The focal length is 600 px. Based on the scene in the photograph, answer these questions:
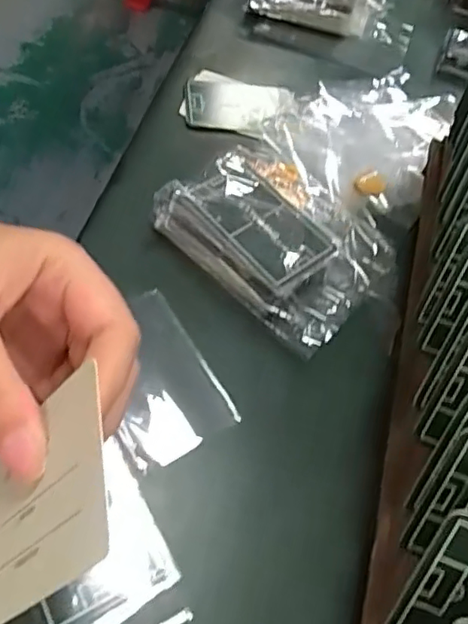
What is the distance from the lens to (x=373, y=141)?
428mm

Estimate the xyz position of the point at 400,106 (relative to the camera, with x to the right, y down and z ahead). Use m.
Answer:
(0.130, -0.161, 0.462)

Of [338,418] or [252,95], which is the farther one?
[252,95]

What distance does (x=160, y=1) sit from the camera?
1.880 meters

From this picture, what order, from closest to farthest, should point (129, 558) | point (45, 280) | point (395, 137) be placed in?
1. point (45, 280)
2. point (129, 558)
3. point (395, 137)

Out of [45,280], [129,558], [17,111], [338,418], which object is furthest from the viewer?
[17,111]

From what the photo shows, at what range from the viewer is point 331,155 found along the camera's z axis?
0.417 metres

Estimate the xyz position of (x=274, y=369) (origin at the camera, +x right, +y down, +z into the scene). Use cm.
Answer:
(2.2, 3.1, 34.0)

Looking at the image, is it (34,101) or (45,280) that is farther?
(34,101)

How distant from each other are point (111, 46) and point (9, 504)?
1.790 metres

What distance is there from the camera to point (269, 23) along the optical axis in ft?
1.678

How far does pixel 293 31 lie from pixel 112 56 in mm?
1387

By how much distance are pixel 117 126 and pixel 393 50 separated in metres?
1.018

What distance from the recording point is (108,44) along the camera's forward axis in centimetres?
171.5

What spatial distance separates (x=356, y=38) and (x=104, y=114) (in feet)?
3.393

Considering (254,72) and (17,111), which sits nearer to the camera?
(254,72)

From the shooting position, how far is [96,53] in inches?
63.48

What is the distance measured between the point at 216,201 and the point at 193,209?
1.4cm

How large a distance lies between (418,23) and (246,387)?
1.427 feet

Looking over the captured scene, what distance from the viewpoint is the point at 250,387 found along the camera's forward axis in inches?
13.43

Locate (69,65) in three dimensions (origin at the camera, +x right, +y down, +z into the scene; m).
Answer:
(-0.455, -0.682, 1.565)

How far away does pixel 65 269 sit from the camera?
20.5 centimetres

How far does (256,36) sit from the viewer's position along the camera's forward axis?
51.1 cm
